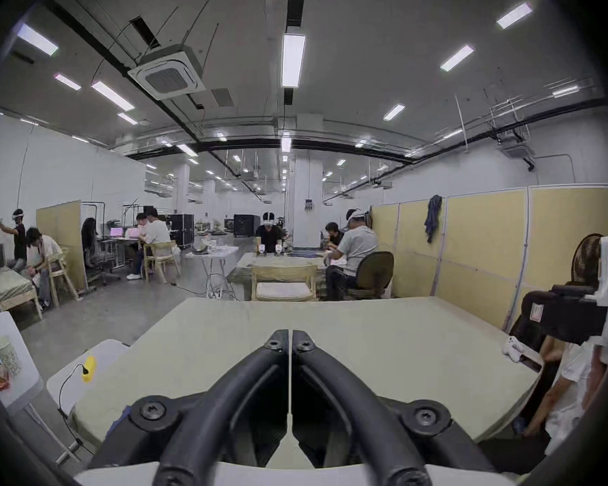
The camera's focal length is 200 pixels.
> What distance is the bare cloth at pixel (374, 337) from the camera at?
0.89 m
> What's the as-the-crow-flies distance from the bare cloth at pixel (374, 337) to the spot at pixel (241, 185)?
7.92 m
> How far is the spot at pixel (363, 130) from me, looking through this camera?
6.87 m
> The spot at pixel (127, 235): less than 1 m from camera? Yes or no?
no
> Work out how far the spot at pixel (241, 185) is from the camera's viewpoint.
7.67 m
